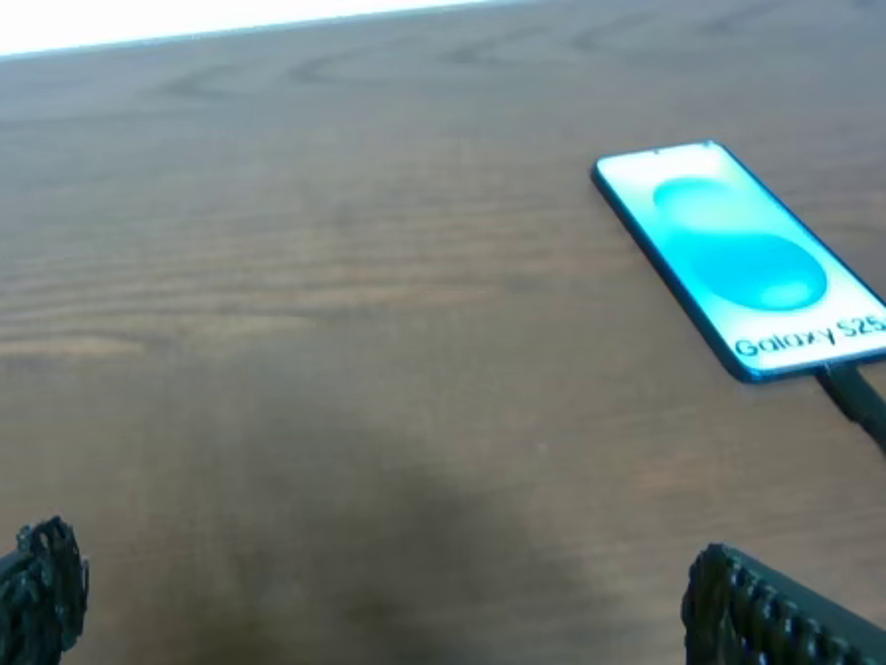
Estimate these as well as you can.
Left of the end effector or right of it, where's the phone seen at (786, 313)? -> right
How far forward until the jaws are level with the phone (cm)? Digits only. -> 17.4
